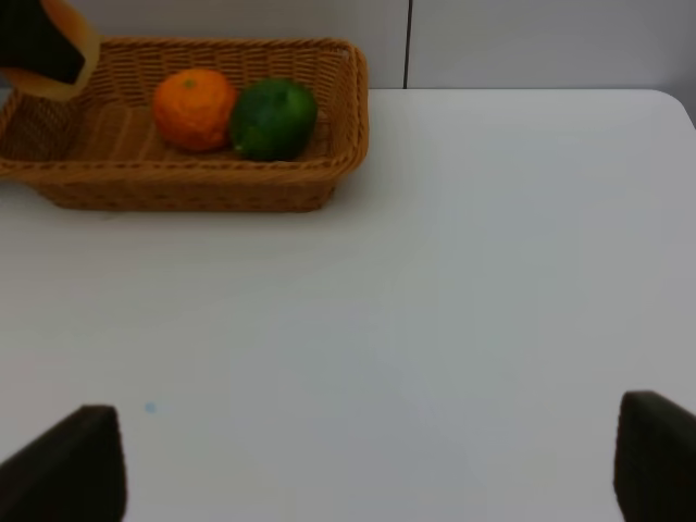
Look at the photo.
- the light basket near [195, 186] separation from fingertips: 41.9 centimetres.
